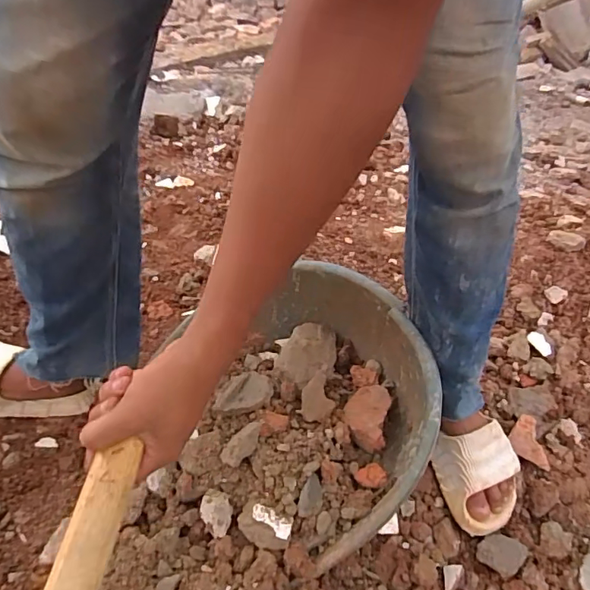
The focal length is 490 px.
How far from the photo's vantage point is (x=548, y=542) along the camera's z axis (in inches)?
26.16

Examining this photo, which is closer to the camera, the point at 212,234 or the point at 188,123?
the point at 212,234

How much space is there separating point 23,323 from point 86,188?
1.518ft

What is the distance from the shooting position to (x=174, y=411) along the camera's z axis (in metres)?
0.374

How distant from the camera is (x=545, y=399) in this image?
32.33 inches

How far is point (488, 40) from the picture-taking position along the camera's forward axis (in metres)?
0.430

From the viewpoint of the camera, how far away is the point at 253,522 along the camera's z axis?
0.598 m

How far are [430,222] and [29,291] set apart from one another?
520 millimetres

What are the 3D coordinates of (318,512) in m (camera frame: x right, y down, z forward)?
(0.031, 0.282, 0.606)

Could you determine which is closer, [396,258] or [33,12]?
[33,12]

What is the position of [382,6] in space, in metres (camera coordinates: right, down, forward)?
(0.045, -0.143, 0.258)

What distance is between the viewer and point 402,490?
59.5 cm

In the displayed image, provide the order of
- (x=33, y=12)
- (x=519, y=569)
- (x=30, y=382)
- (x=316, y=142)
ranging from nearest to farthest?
1. (x=316, y=142)
2. (x=33, y=12)
3. (x=519, y=569)
4. (x=30, y=382)

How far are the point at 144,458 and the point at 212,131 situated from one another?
1495mm

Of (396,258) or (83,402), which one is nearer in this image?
(83,402)

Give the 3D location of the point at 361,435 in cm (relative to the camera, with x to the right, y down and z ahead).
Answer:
(9.3, 19.5, 65.5)

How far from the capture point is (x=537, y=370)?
86.5 cm

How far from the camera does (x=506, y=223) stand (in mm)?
545

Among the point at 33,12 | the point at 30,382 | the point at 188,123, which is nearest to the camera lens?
the point at 33,12

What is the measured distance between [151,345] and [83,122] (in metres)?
0.483

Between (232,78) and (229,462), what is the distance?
1598mm

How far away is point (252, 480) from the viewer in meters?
0.635

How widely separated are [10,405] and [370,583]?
0.587 meters
